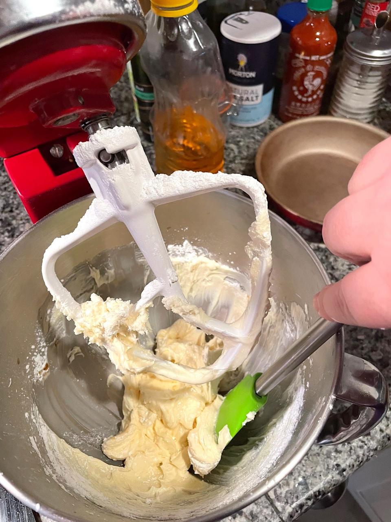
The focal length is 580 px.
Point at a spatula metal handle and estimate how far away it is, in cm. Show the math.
Location: (296, 355)
Edge pixels: (256, 391), (338, 322)
Size in the image = √((338 - 256)² + (391 - 322)²) = 107 px
Real size ≈ 7.5 cm
Distance = focal length · real size / size in the image = 580 · 7.5 / 107 = 40.7 cm
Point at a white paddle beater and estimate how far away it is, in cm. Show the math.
Location: (136, 211)
Edge pixels: (86, 142), (249, 352)
Size in the image = √((249 - 86)² + (352 - 142)²) = 266 px
Real size ≈ 18.6 cm
Distance = focal length · real size / size in the image = 580 · 18.6 / 266 = 40.6 cm
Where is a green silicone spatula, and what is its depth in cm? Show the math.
Location: (267, 380)
Edge pixels: (215, 429), (338, 322)
Size in the image = √((338 - 215)² + (429 - 322)²) = 163 px
Real size ≈ 12.5 cm
Distance = focal length · real size / size in the image = 580 · 12.5 / 163 = 44.5 cm
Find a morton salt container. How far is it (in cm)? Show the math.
Location: (250, 63)
Edge pixels: (249, 11), (251, 126)
Size in the image = √((251 - 249)² + (126 - 11)²) = 115 px
Real size ≈ 12.0 cm
Distance = focal length · real size / size in the image = 580 · 12.0 / 115 = 60.5 cm
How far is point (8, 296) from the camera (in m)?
0.471
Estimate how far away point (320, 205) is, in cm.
60.4
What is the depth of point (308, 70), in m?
0.617
